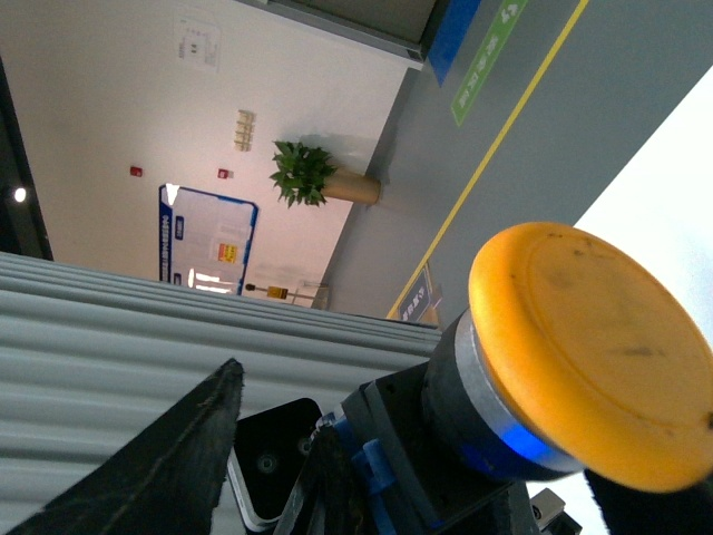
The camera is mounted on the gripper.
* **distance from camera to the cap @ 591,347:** 0.054 meters
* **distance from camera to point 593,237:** 0.066 meters
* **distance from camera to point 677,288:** 0.374 meters
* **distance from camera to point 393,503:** 0.085 meters
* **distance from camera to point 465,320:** 0.067 meters
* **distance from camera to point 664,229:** 0.397 meters
